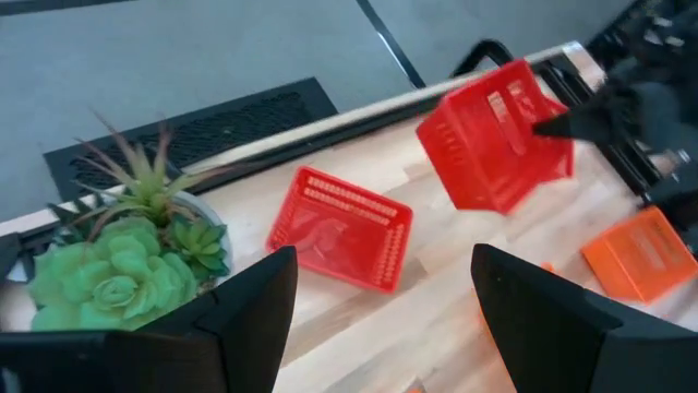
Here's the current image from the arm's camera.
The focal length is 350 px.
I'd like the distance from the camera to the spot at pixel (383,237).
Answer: The range from the camera to the spot at pixel (383,237) is 469mm.
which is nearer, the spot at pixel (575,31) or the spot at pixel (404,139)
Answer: Looking at the spot at pixel (575,31) and the spot at pixel (404,139), the camera sits closer to the spot at pixel (404,139).
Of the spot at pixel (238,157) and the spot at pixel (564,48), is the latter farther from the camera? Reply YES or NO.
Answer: YES
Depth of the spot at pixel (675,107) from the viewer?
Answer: Relative to the camera, the spot at pixel (675,107) sits at a depth of 281mm.
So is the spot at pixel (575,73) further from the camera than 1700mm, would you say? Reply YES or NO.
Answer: NO
